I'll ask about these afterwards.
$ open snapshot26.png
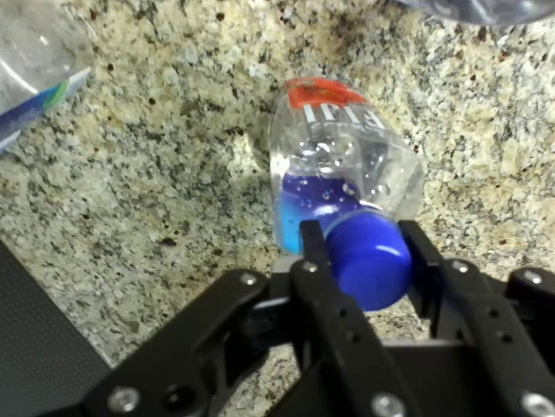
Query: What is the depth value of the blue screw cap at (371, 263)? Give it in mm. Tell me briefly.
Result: It's 141 millimetres away.
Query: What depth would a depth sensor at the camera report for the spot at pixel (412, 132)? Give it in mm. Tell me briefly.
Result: Roughly 312 millimetres.
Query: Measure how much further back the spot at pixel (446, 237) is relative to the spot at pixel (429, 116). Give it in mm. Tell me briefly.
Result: The spot at pixel (446, 237) is farther by 56 millimetres.
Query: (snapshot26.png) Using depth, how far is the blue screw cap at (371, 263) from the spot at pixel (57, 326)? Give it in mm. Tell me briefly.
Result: Roughly 377 millimetres in a straight line.
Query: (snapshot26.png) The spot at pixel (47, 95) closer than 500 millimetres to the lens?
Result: yes
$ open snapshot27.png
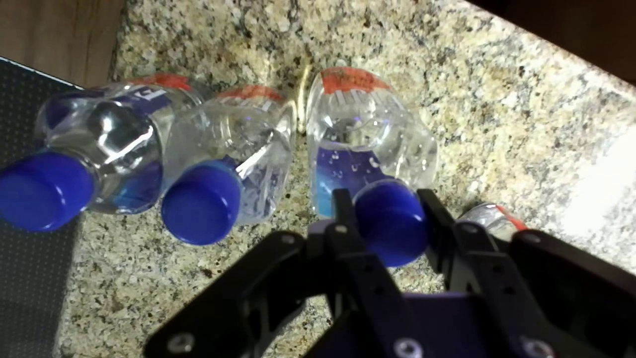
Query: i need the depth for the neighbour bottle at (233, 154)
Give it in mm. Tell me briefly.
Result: It's roughly 173 millimetres from the lens.
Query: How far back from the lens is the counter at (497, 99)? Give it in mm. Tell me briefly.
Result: I'd say 313 millimetres.
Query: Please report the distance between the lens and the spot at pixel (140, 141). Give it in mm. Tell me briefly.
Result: Close to 182 millimetres.
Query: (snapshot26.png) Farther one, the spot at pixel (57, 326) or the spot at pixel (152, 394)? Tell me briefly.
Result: The spot at pixel (57, 326) sits farther back.
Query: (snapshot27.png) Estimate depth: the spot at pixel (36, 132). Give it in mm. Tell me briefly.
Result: Its depth is about 178 millimetres.
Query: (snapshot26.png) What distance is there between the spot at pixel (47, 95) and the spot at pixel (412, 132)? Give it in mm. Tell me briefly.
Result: I'd say 236 millimetres.
